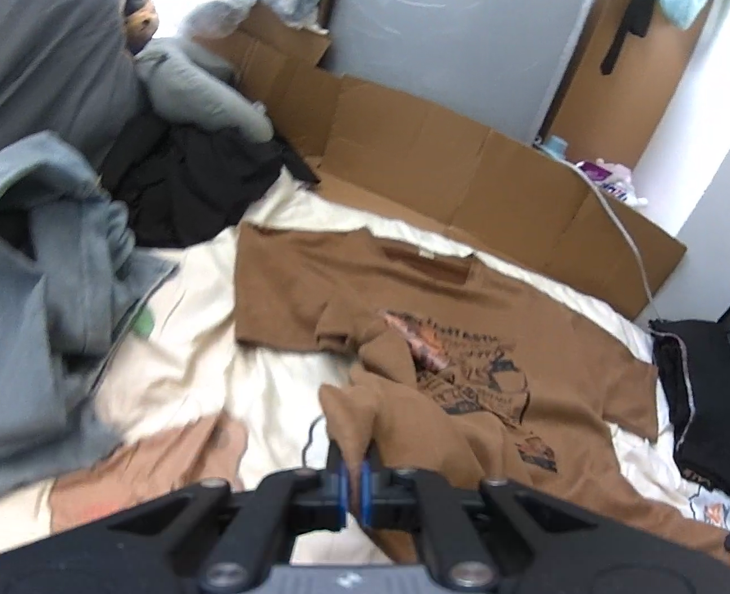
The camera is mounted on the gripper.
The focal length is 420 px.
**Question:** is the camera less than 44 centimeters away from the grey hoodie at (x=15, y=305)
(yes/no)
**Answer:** yes

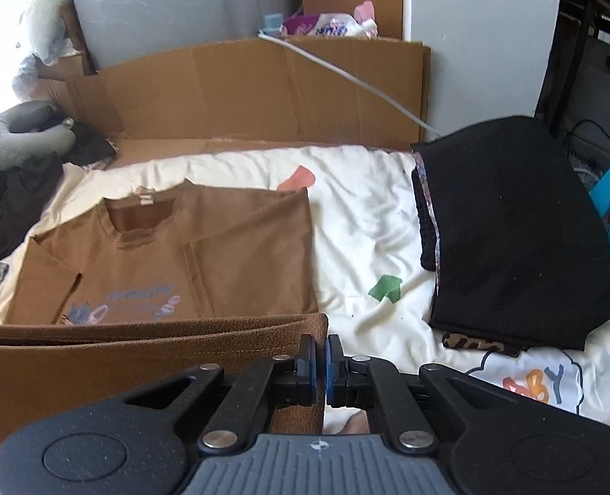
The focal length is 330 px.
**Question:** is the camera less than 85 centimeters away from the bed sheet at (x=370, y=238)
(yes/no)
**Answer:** yes

